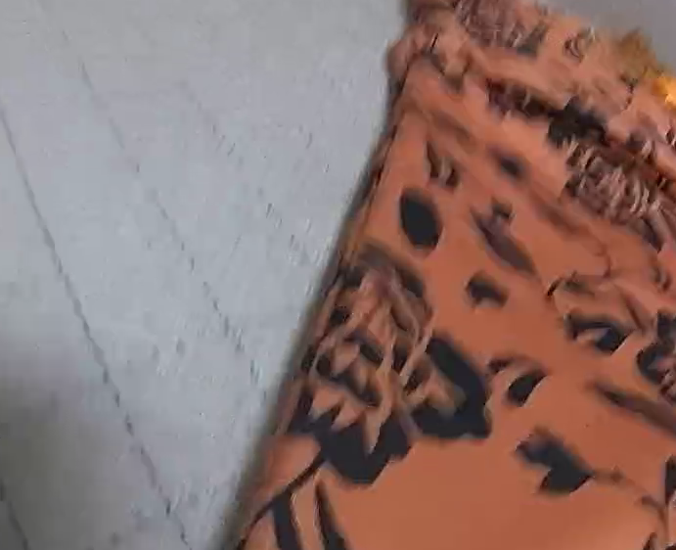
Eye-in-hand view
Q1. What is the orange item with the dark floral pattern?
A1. a piece of cloth

Q2. For my depth test, please say which of the surface at (610, 225) and the surface at (481, 340) is the farther object.
A2. the surface at (610, 225)

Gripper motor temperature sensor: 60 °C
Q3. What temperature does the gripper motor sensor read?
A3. 60 °C

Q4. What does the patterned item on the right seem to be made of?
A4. fabric

Q5. Distance, the orange cloth at pixel (623, 391) to the surface at (610, 225)? A rough figure will do.
A5. roughly 10 centimetres

Q6. What depth would a depth sensor at the camera report for the surface at (104, 527)? A rough figure will do.
A6. roughly 11 centimetres

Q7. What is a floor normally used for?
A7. walking or standing on

